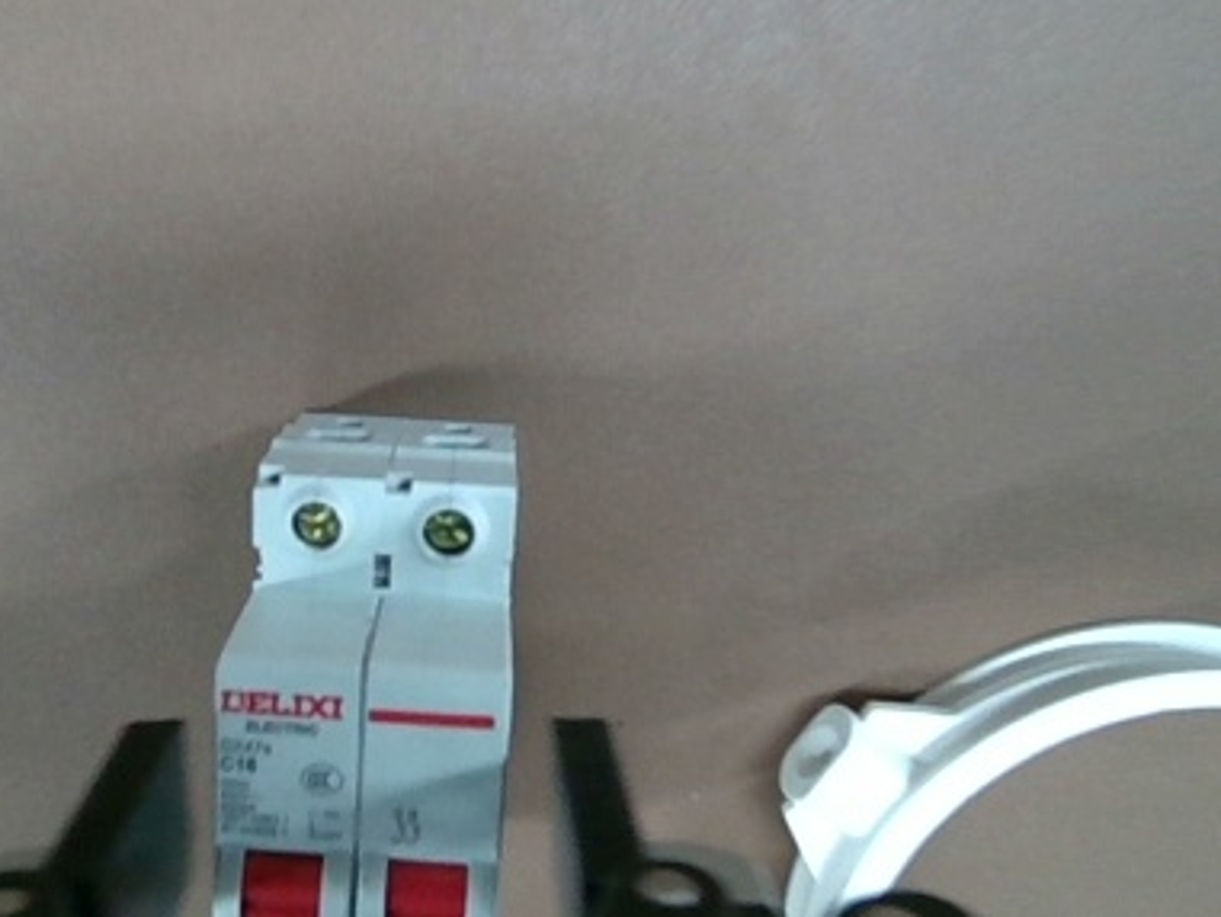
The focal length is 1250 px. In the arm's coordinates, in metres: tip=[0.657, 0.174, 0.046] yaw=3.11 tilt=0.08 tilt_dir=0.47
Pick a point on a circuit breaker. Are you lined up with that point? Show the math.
Circuit breaker: pixel (363, 723)
Going straight down, the gripper lands at: (364, 780)
Error right in the image ≈ 0.002 m
Error up in the image ≈ 0.014 m
Image right, in the arm's axes = (cos(yaw), sin(yaw)) = (cos(3.11), sin(3.11)) = (-1.000, 0.032)
Image up, in the arm's axes = (-sin(yaw), cos(yaw)) = (-0.032, -1.000)
Move = error right × image right + error up × image up = 0.002 × (-1.000, 0.032) + 0.014 × (-0.032, -1.000) = (-0.002, -0.014) m
New position = tip + move = (0.657, 0.174) + (-0.002, -0.014) = (0.655, 0.160) m
Length of the move = √((-0.002)² + (-0.014)²) = 0.014 m
Lined up (within 0.02 m)? 0.014 < 0.02, so yes
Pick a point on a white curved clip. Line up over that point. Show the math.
White curved clip: pixel (1046, 716)
Going straight down, the gripper lands at: (364, 780)
Error right in the image ≈ 0.103 m
Error up in the image ≈ -0.006 m, ignoring height (the point only appears above the landing spot because of the viewpoint)
Image right, in the arm's axes = (cos(yaw), sin(yaw)) = (cos(3.11), sin(3.11)) = (-1.000, 0.032)
Image up, in the arm's axes = (-sin(yaw), cos(yaw)) = (-0.032, -1.000)
Move = error right × image right + error up × image up = 0.103 × (-1.000, 0.032) + (-0.006) × (-0.032, -1.000) = (-0.103, 0.009) m
New position = tip + move = (0.657, 0.174) + (-0.103, 0.009) = (0.554, 0.183) m
Length of the move = √((-0.103)² + 0.009²) = 0.103 m
Lined up already (within 0.02 m)? 0.103 ≥ 0.02, so no
